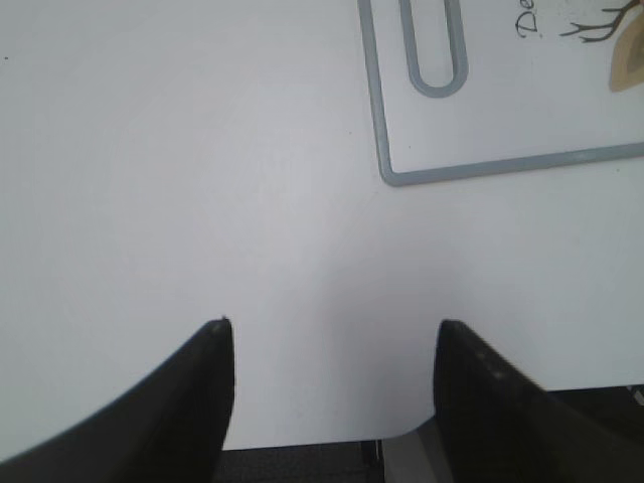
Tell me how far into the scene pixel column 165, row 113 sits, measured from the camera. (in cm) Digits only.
35.2
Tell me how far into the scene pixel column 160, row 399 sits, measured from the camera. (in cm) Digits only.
8.2
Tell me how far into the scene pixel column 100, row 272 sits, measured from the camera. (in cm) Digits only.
35.0
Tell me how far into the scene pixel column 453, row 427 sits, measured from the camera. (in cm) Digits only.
10.8
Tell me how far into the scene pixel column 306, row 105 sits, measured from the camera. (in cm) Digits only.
34.9
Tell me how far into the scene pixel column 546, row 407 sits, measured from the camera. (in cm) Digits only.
8.1
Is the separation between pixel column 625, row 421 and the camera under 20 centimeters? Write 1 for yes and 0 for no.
0
